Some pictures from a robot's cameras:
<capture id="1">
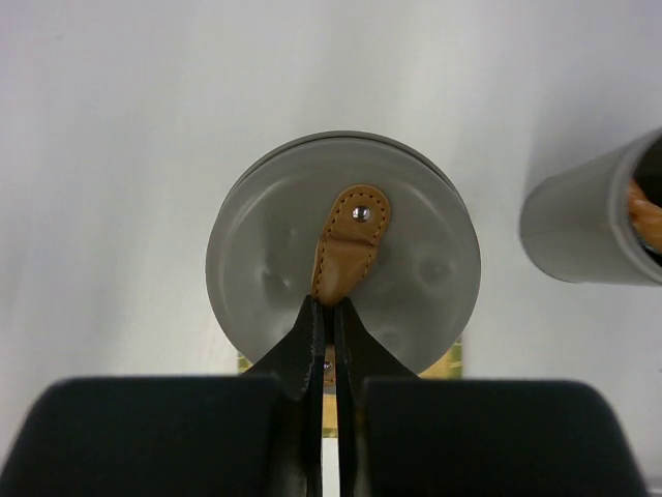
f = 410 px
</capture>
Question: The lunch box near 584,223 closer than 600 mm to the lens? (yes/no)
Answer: yes

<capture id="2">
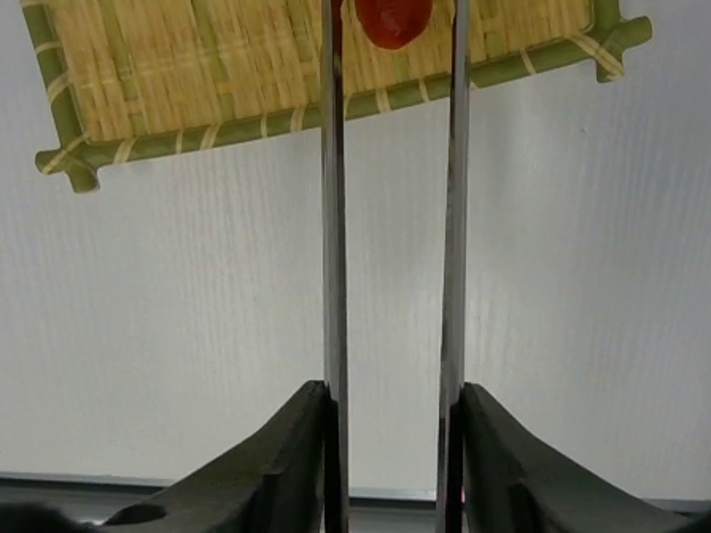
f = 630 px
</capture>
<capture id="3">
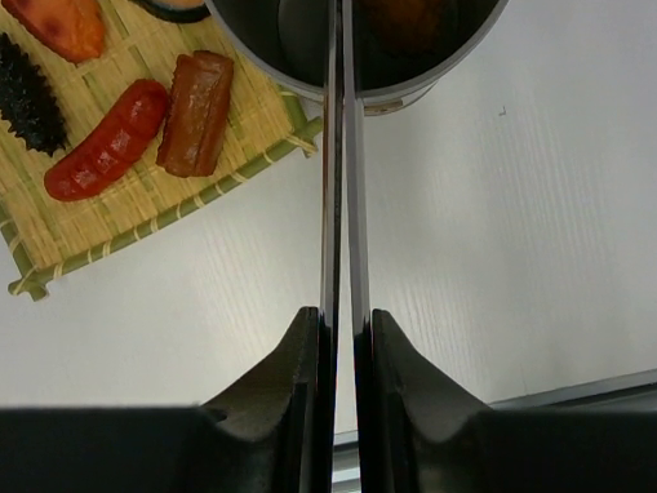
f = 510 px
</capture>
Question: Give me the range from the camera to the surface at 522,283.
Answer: about 317 mm

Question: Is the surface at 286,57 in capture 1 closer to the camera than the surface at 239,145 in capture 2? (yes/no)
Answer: no

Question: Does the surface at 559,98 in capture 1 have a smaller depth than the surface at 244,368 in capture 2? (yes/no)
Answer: no

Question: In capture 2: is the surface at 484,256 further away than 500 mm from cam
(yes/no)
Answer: no

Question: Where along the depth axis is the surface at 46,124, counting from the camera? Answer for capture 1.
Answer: about 420 mm

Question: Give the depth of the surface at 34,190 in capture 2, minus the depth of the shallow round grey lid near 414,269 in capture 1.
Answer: 131 mm

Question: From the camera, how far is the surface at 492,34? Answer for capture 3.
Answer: about 288 mm

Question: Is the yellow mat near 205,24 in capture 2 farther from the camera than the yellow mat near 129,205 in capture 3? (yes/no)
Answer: no

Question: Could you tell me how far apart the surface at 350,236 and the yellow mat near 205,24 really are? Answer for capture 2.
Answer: about 96 mm

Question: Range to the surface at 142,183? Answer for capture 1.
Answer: about 411 mm

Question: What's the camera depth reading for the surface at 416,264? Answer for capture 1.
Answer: about 143 mm

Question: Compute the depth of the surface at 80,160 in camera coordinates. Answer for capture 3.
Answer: about 297 mm

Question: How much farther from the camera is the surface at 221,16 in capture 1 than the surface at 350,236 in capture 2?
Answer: 151 mm

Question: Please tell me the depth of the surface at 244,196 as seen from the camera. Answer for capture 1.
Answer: about 141 mm

